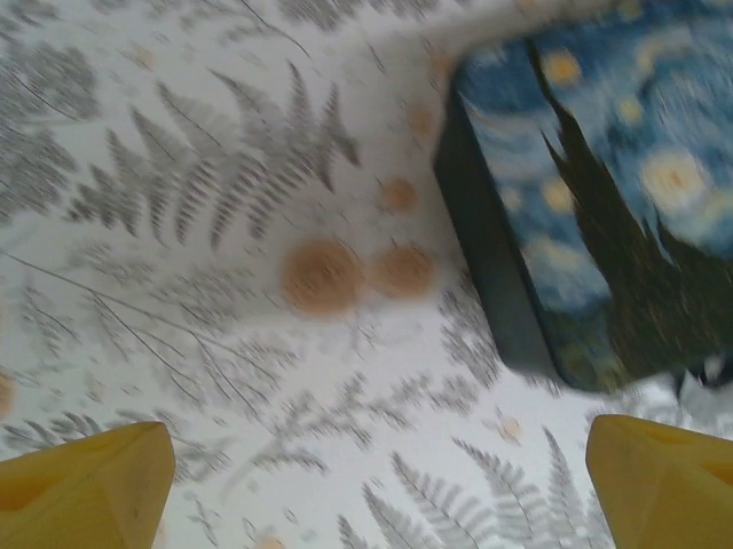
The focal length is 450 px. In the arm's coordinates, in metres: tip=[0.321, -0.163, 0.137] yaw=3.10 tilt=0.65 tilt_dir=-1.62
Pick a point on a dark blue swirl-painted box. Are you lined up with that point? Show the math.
Dark blue swirl-painted box: at (584, 160)
Spot straight below the gripper: (376, 398)
Offset right in the picture ≈ 0.073 m
Offset up in the picture ≈ 0.083 m
Picture right, in the arm's axes = (cos(yaw), sin(yaw)) = (cos(3.10), sin(3.10)) = (-0.999, 0.042)
Picture up, in the arm's axes = (-sin(yaw), cos(yaw)) = (-0.042, -0.999)
Move = offset right × picture right + offset up × picture up = 0.073 × (-0.999, 0.042) + 0.083 × (-0.042, -0.999) = (-0.076, -0.080) m
Goal = tip + move = (0.321, -0.163) + (-0.076, -0.080) = (0.245, -0.243) m
Length of the move = √((-0.076)² + (-0.080)²) = 0.110 m
Lined up (within 0.02 m)? 0.110 ≥ 0.02, so no
